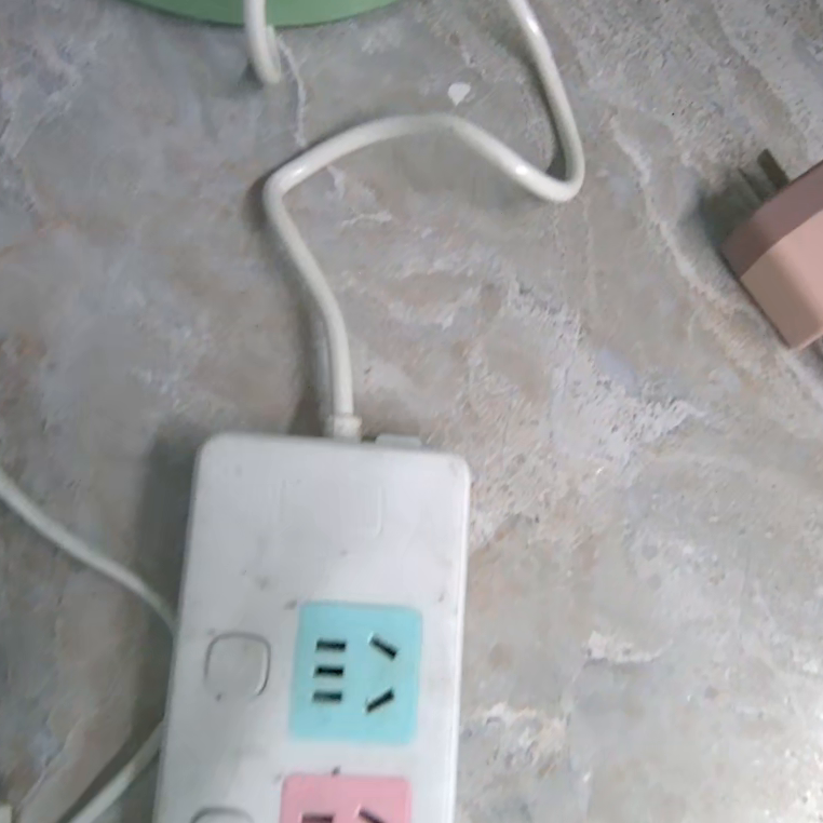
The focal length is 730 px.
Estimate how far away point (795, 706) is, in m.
0.237
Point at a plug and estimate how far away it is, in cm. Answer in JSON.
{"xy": [814, 256], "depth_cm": 23.8}
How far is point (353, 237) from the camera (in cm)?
25.1
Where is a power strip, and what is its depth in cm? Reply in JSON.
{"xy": [310, 719], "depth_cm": 19.3}
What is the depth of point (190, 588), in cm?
19.6
